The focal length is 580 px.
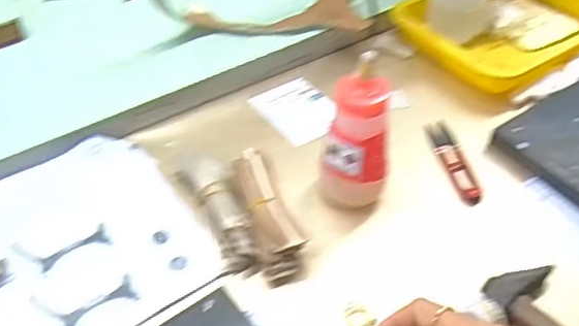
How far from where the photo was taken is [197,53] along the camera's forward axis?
704 mm

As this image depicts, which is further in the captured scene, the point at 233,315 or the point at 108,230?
the point at 108,230

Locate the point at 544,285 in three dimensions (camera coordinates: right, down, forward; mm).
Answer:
(220, 106, 502)

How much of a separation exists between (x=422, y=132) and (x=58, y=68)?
0.43 meters

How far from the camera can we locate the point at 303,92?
0.69 metres

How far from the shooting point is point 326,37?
72.5 cm

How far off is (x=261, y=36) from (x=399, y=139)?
22.0cm

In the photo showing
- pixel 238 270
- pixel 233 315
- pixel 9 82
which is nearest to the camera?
pixel 233 315

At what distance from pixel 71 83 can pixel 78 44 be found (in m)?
0.06

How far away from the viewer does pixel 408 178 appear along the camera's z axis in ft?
1.94

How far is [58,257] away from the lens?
0.52 m

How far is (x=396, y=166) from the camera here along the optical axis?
1.981 feet

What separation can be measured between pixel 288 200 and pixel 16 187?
269mm

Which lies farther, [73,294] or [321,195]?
[321,195]

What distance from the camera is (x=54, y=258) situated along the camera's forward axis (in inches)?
20.30

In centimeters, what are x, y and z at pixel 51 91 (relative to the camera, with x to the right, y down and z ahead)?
(-27.2, -8.2, 66.4)

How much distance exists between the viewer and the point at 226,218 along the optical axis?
0.52 metres

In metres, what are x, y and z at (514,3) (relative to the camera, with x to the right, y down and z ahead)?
(0.295, -0.209, 0.762)

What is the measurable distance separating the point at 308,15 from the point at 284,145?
0.648 feet

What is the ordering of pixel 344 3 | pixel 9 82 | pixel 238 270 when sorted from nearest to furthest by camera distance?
pixel 238 270 → pixel 9 82 → pixel 344 3

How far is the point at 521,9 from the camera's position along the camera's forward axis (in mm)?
758

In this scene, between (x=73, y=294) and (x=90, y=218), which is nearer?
(x=73, y=294)

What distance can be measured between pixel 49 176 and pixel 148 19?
0.26 m
